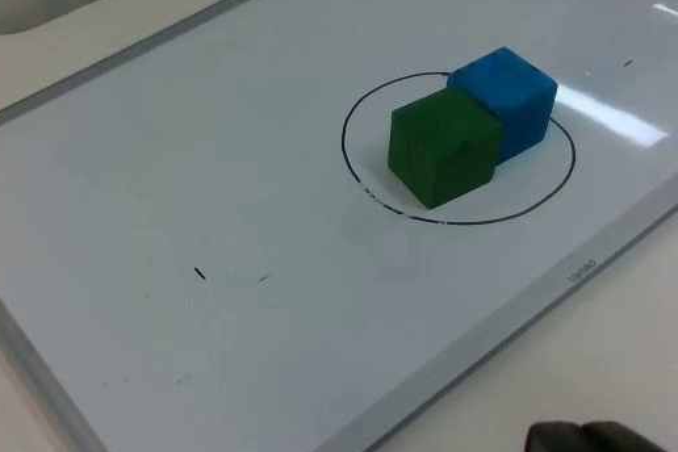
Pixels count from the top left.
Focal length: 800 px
As a diptych made by cutting this image in two, which panel shows the green cube seen at (446, 139), left or right?
[a] left [b] right
b
Would lifting the circle straight up in the picture leave it on the left side of the image?
[a] yes [b] no
b
In pixel coordinates with the origin at the top-left and y increasing downward, which has the smaller y value: the circle or the blue cube seen at (501, 80)?
[a] the circle [b] the blue cube
b
Suppose a robot drags the blue cube seen at (501, 80) a little to the left. Relative to the image, is that away from the centre or toward the centre?
[a] away from the centre [b] toward the centre
b
If fog creeps into the image from the bottom edge, which of the blue cube seen at (501, 80) or the circle is swallowed first?
[a] the blue cube [b] the circle
b
The circle lands on which side, right or left, if the image is flipped side-to-side?
[a] left [b] right
a
